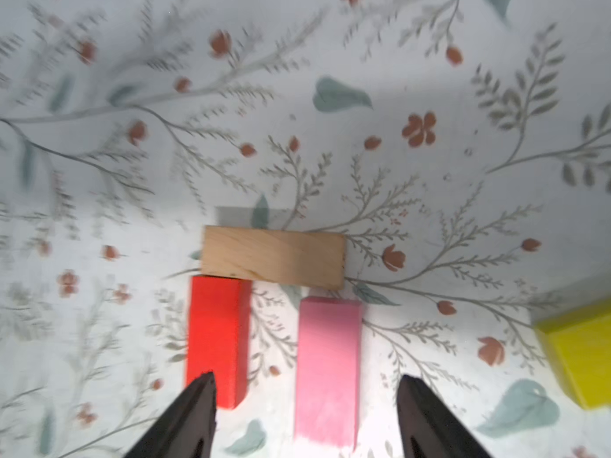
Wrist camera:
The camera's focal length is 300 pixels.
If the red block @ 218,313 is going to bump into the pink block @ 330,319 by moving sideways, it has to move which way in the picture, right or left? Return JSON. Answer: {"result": "right"}
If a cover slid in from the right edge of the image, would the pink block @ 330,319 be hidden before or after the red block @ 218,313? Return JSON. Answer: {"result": "before"}
